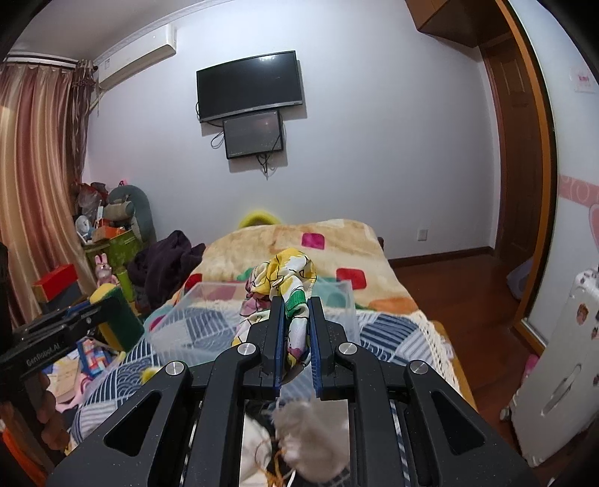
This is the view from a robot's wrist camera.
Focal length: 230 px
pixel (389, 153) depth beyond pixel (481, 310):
0.39 m
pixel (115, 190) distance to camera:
1.50 m
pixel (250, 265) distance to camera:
0.76 m
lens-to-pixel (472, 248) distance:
1.69 m
